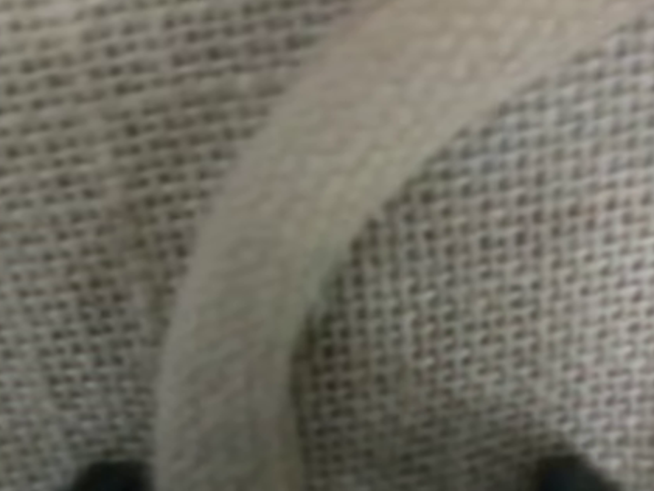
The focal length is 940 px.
Find out if the point at (x=240, y=438) is farther than 0.04 m from the camera
Format: JSON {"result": true}
How far back from the lens is the point at (x=179, y=14) in meters? Format: JSON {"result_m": 0.09}
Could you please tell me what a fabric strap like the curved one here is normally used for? Carrying or holding something
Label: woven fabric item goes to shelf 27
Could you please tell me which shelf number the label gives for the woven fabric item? Shelf 27
Estimate the distance from the camera to the handle at (x=246, y=432). I need it in meters. Format: JSON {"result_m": 0.10}
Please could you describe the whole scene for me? This is a blurry close-up of coarse, woven fabric in beige and grey tones. A smoother, pale band curves from the top right down to the bottom left of centre. Small dark shapes are visible along the bottom edge.
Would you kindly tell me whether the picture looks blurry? Yes, the picture looks blurry.
